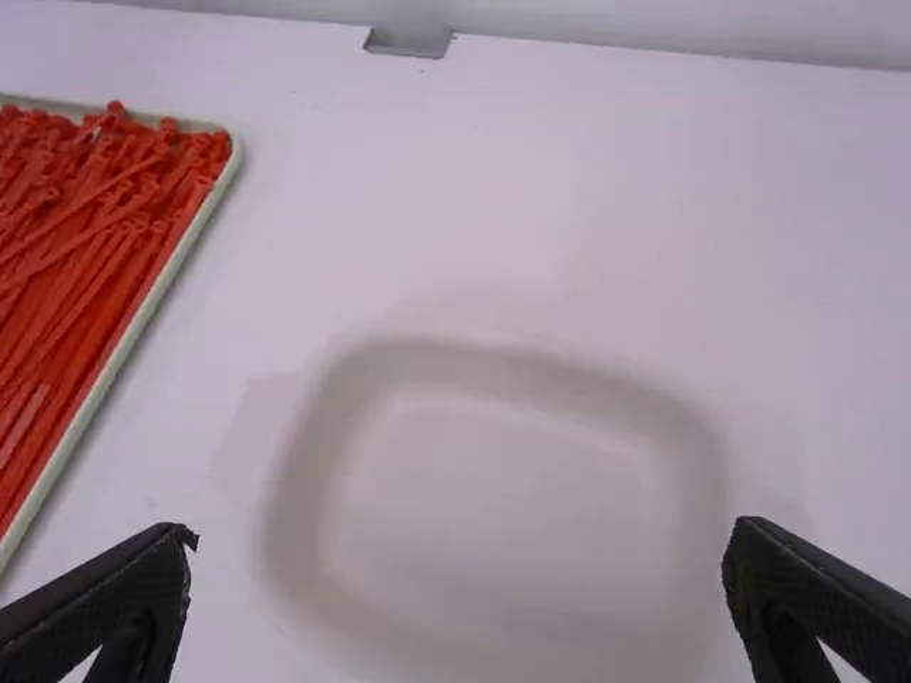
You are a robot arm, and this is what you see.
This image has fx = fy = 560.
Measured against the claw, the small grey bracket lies left.
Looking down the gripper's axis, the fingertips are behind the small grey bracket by 17 inches.
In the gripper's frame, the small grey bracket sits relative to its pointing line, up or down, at 4 inches up.
